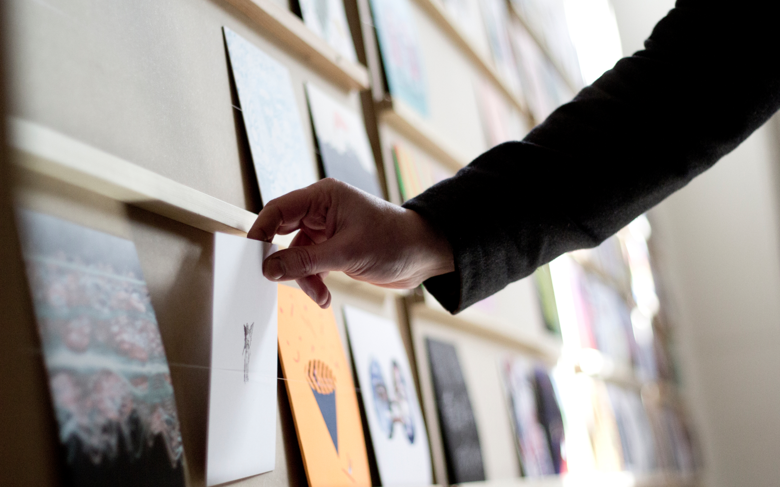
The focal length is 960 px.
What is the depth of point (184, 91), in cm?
84.1
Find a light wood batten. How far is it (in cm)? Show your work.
Position in the image: (139, 186)
Opposite edges: (11, 133), (404, 292)
Size in pixels = √((404 − 11)² + (292 − 133)²) = 424 px
Actual size ≈ 32.4 cm
Distance from the camera = focal length × actual size ÷ size in pixels = 960 × 32.4 ÷ 424 = 73.4 cm
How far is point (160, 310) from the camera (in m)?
0.765
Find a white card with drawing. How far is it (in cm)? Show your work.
Position in the image: (389, 400)
Opposite edges: (364, 311), (413, 484)
Size in pixels = √((413 − 364)² + (484 − 311)²) = 180 px
Actual size ≈ 20.0 cm
Distance from the camera = focal length × actual size ÷ size in pixels = 960 × 20.0 ÷ 180 = 106.7 cm
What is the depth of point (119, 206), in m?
0.748
